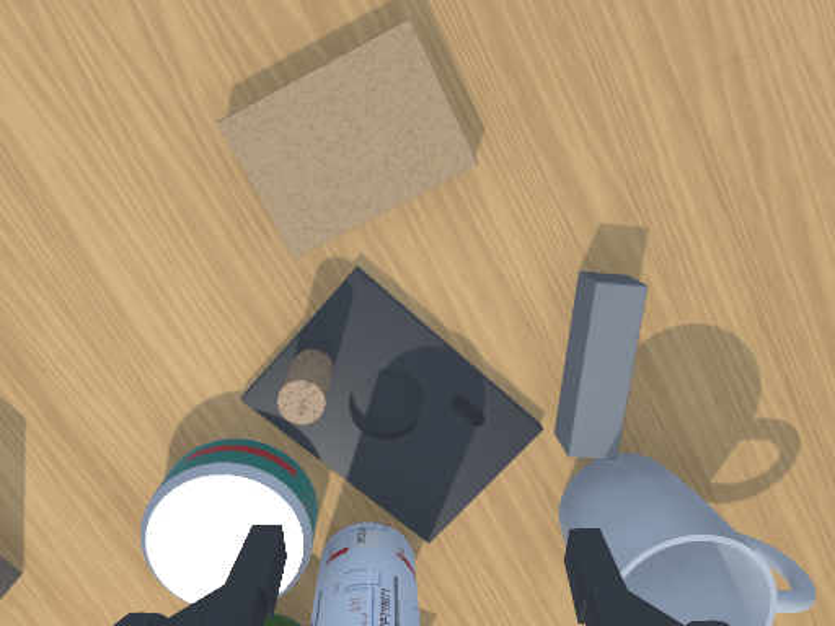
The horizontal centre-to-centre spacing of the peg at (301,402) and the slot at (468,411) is 8.4 cm.
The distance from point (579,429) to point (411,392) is 8.8 cm.
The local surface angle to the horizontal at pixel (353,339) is 0 deg.
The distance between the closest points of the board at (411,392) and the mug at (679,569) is 3.6 cm.
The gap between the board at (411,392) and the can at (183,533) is 1.0 cm.
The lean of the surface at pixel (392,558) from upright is 0 deg.
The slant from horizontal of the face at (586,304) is 88 deg.
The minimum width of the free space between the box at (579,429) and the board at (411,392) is 0.8 cm.
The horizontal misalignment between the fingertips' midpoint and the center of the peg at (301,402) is 4.9 cm.
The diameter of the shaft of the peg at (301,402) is 2.1 cm.
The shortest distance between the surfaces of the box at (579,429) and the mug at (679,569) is 1.1 cm.
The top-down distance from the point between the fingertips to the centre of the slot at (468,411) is 5.6 cm.
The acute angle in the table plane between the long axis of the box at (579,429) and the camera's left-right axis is 85 deg.
